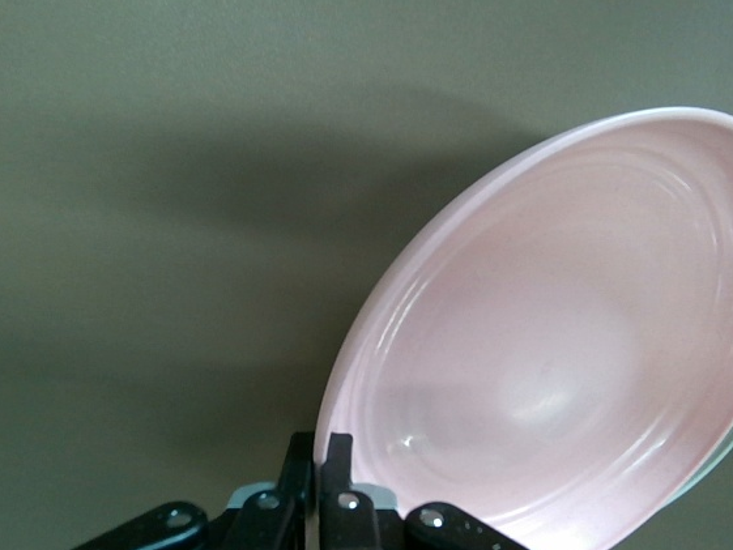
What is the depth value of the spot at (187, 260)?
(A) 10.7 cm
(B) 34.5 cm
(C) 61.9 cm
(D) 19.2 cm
D
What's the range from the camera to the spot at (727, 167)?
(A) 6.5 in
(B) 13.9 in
A
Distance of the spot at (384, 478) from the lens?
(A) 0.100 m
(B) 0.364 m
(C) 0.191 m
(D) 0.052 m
C
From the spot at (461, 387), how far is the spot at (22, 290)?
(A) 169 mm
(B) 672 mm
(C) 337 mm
A
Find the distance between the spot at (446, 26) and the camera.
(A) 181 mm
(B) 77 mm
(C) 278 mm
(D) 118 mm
A
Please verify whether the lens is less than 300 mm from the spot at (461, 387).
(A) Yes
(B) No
A
